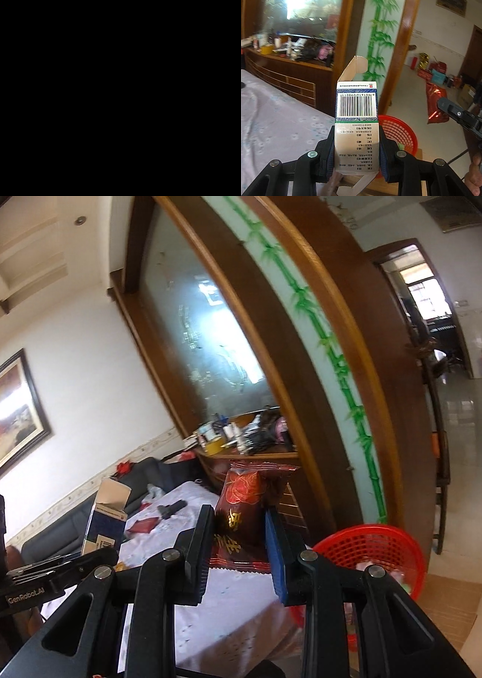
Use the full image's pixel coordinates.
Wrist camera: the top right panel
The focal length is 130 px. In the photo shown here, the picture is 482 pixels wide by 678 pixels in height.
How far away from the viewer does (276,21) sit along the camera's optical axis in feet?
2.402

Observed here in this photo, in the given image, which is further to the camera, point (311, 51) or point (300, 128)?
point (311, 51)

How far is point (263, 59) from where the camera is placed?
0.698 metres

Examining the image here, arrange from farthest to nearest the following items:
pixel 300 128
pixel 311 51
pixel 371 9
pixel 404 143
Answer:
pixel 311 51 > pixel 371 9 > pixel 404 143 > pixel 300 128

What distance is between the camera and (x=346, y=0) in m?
0.412

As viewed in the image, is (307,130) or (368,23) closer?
(307,130)

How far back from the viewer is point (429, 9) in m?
2.731

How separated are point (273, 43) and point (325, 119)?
753mm

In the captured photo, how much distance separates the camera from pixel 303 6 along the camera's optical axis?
61.3cm

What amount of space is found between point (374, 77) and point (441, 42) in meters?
3.645

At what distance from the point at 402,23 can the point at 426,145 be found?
1.480m

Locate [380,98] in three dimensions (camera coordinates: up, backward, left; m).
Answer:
(-0.002, -0.585, -0.086)

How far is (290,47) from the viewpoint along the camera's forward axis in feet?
2.072

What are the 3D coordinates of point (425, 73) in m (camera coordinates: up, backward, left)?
(0.650, -3.225, -1.769)

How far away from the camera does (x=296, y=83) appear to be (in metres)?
0.705

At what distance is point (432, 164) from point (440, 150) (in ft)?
5.672

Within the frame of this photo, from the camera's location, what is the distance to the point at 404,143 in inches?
17.34
